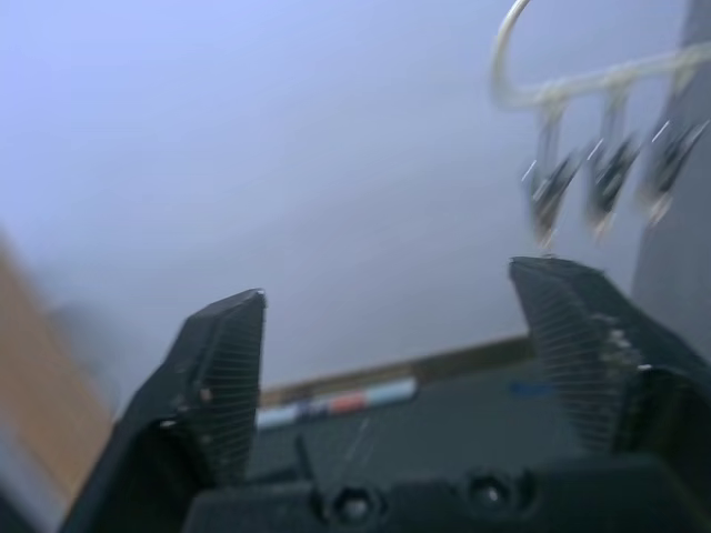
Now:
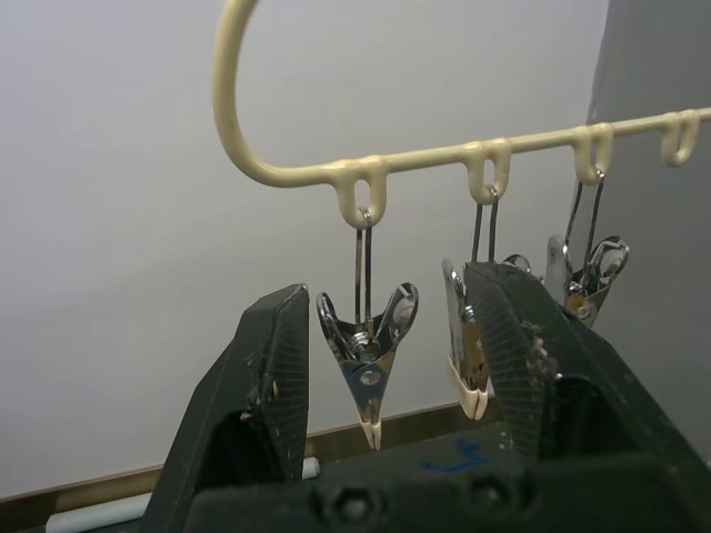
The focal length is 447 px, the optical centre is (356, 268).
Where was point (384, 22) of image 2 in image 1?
out of view
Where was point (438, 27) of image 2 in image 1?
out of view
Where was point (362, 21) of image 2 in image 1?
out of view
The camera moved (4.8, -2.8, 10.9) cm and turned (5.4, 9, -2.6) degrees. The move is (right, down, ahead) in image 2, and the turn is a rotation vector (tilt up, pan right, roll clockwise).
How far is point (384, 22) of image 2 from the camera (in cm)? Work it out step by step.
Same point in image 1: out of view, so can't triangulate
Estimated depth: about 60.3 cm
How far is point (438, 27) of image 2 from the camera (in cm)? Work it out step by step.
Same point in image 1: out of view, so can't triangulate
Estimated depth: about 62.0 cm
